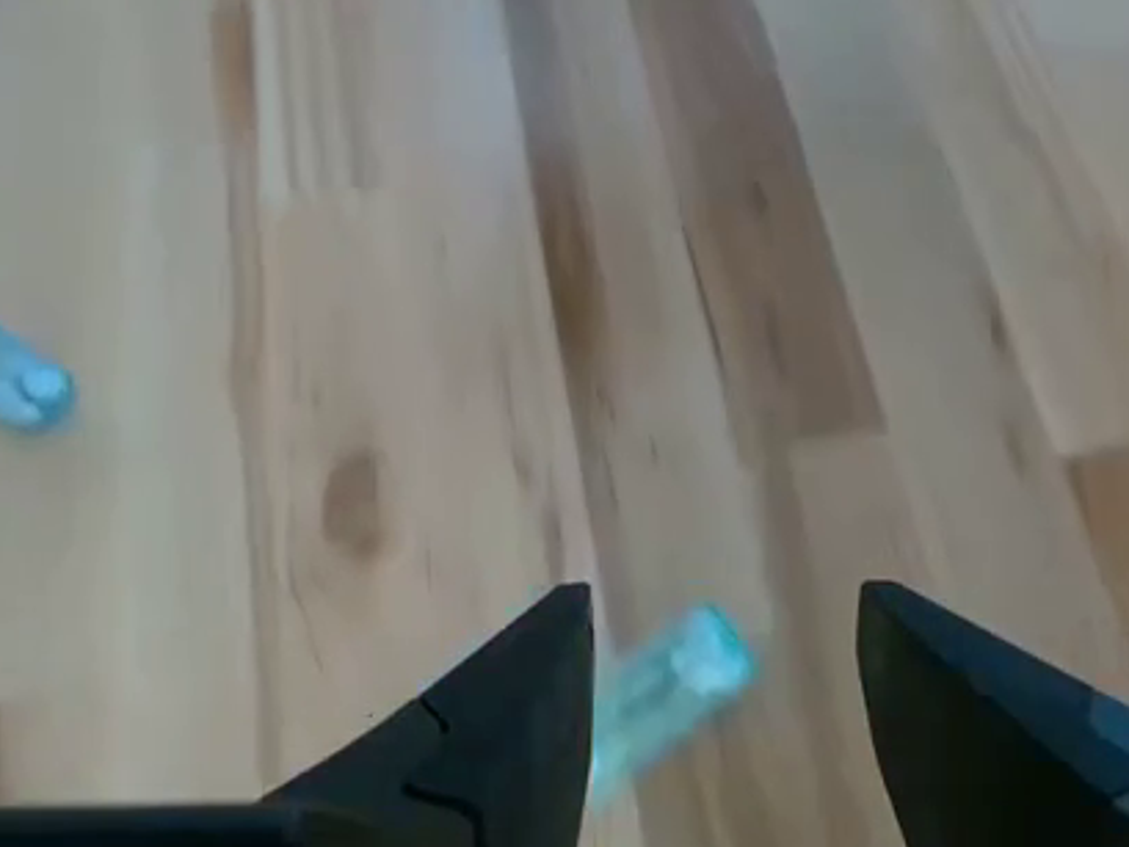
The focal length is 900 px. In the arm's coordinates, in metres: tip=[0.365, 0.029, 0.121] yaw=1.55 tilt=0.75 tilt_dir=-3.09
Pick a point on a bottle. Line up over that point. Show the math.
Bottle: pixel (666, 680)
Spot straight below the gripper: (731, 729)
Gap right in the image ≈ -0.015 m
Gap up in the image ≈ 0.011 m
Image right, in the arm's axes = (cos(yaw), sin(yaw)) = (cos(1.55), sin(1.55)) = (0.021, 1.000)
Image up, in the arm's axes = (-sin(yaw), cos(yaw)) = (-1.000, 0.021)
Move = gap right × image right + gap up × image up = -0.015 × (0.021, 1.000) + 0.011 × (-1.000, 0.021) = (-0.011, -0.015) m
Target = tip + move = (0.365, 0.029) + (-0.011, -0.015) = (0.354, 0.014) m
Length of the move = √((-0.011)² + (-0.015)²) = 0.019 m
Already lined up (within 0.02 m)? 0.019 < 0.02, so yes
